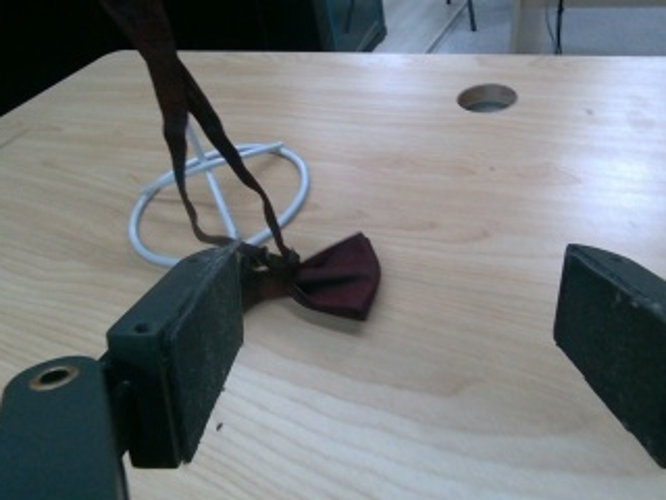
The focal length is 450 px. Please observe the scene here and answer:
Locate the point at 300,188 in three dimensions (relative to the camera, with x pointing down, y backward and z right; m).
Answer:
(-0.043, -0.323, -0.022)

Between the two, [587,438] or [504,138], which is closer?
[587,438]

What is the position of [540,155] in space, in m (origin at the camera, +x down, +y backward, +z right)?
(-0.065, -0.303, 0.143)

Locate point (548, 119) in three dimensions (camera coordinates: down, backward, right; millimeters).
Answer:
(-98, -330, 163)

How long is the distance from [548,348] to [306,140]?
0.25 m

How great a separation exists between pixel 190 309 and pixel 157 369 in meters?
0.01

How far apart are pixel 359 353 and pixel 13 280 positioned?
26.0 centimetres

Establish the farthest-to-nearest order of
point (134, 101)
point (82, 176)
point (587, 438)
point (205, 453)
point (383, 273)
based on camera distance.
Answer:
point (134, 101) > point (82, 176) > point (383, 273) > point (205, 453) > point (587, 438)

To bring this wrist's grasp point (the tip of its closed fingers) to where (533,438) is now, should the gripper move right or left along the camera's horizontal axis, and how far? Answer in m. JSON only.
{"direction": "right", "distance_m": 0.066}

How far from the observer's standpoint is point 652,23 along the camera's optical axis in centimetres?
173.7

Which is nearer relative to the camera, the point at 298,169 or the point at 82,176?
the point at 298,169

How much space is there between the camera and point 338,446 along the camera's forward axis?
0.645ft

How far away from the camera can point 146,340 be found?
67mm

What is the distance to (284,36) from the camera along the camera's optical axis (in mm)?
1489

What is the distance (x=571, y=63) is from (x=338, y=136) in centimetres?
21.6

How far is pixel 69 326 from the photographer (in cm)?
28.5

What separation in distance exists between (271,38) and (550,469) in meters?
1.53

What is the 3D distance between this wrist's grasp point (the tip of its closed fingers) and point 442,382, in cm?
11.4

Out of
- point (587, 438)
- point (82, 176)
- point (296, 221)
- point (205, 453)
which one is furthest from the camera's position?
point (82, 176)

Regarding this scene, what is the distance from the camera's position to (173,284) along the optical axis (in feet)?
0.27

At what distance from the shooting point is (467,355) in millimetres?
212

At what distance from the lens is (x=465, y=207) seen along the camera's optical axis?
283mm

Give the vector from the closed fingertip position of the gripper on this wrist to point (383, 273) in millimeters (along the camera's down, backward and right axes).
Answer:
(7, -148, 13)

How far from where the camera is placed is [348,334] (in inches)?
9.28

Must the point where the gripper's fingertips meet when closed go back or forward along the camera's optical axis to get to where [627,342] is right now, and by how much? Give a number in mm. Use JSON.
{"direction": "back", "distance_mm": 38}

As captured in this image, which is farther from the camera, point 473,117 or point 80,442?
point 473,117

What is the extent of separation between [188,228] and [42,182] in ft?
0.62
